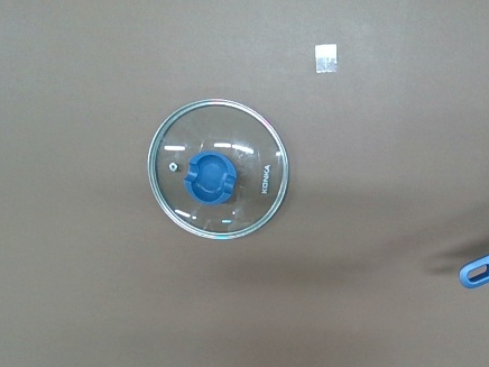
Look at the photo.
Q: Exceeds 2.8 inches in width: the lid?
A: Yes
Q: What depth does the camera see the lid at?
A: 19.0 inches
